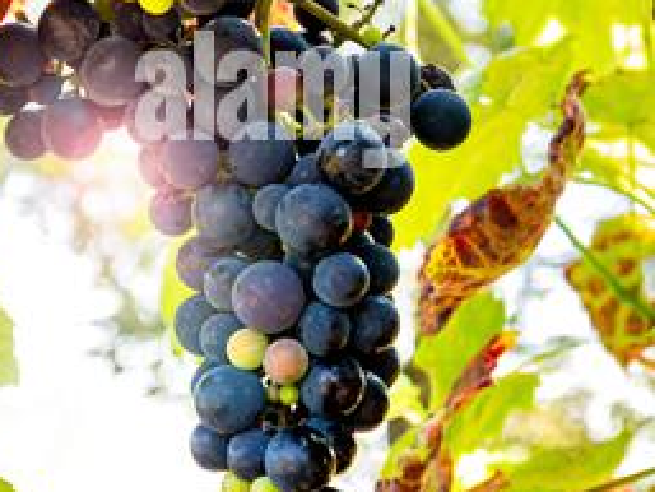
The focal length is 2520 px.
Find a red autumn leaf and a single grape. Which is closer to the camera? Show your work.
Red autumn leaf: pixel (498, 228), depth ≈ 72.0 cm
Single grape: pixel (312, 217), depth ≈ 52.8 cm
Depths: 52.8 < 72.0
Answer: single grape
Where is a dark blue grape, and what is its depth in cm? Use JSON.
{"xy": [268, 296], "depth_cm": 53.5}
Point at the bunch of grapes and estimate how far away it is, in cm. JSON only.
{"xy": [238, 174], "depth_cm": 54.3}
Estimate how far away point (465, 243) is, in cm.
72.3
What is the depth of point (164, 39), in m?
0.551
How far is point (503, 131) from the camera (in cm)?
77.8
